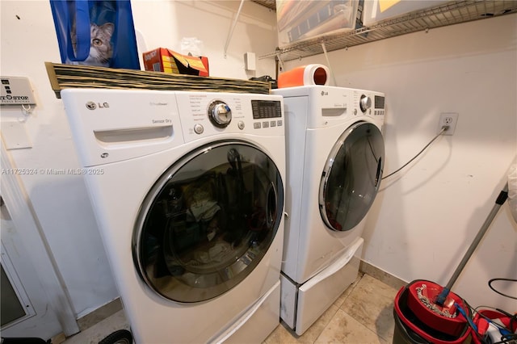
Prompt: Let me know the length of the cardboard box on shelf at (175,62). (in millimetres) Answer in a sentence.
Response: I'd say 247 millimeters.

Prompt: If you measured the dryer control panel at (229,114) with a tape, what would you get along its longest side, in millimetres? Answer in a sentence.
Response: My estimate is 347 millimeters.

Prompt: How far away does the mop handle at (473,245) sit from the point where this was shot, in millimetres? Tell me briefly.
Response: Roughly 1207 millimeters from the viewpoint.

